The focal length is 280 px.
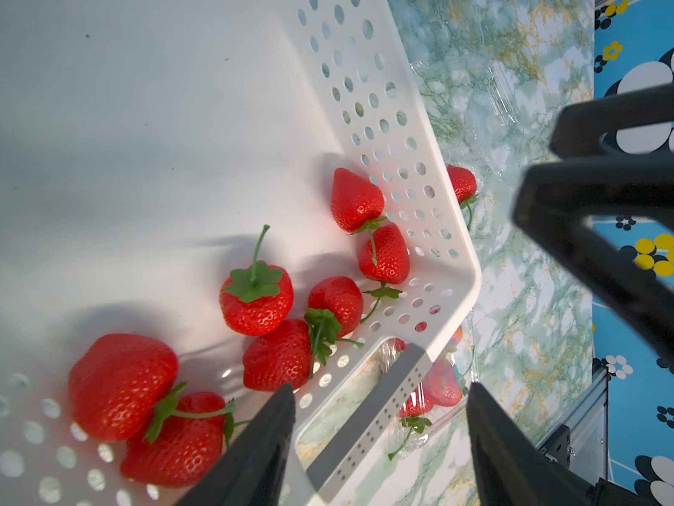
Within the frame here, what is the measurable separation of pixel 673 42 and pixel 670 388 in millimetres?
602

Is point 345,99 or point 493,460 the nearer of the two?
point 493,460

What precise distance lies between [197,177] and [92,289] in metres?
0.07

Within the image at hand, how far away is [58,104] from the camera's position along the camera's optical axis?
0.484ft

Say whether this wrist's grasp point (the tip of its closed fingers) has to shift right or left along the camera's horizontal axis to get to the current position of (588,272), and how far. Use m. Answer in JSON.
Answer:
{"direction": "right", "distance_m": 0.046}

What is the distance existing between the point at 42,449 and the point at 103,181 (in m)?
0.11

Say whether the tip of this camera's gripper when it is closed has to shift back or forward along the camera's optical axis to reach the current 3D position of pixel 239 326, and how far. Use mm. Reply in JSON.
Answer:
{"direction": "forward", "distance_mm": 69}

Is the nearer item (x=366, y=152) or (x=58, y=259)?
(x=58, y=259)

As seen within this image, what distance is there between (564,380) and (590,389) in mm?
133

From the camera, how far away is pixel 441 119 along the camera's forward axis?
269 millimetres

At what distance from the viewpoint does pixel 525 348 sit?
378 mm

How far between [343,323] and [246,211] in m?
0.09

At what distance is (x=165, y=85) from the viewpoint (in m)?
0.16

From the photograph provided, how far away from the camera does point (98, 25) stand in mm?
151

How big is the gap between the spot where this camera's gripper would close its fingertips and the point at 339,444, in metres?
0.07

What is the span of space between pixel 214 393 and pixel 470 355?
26.9 centimetres

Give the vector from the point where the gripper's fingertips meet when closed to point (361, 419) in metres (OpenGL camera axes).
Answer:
(0.000, -0.036, -0.056)

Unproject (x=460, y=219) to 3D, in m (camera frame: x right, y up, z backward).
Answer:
(0.080, 0.021, -0.173)

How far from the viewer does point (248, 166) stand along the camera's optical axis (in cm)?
18.8

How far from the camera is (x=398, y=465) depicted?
27.1 cm

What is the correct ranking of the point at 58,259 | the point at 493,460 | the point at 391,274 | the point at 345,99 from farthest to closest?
the point at 391,274 > the point at 345,99 > the point at 58,259 > the point at 493,460

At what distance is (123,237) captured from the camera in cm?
16.3

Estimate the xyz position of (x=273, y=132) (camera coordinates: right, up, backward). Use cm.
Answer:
(-4.1, 7.6, -19.3)

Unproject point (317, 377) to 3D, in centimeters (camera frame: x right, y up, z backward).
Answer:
(-1.1, -7.4, -19.0)

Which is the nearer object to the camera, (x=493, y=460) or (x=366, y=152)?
(x=493, y=460)

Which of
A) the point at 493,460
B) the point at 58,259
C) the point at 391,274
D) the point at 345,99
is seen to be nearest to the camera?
the point at 493,460

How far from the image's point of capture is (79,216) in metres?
0.15
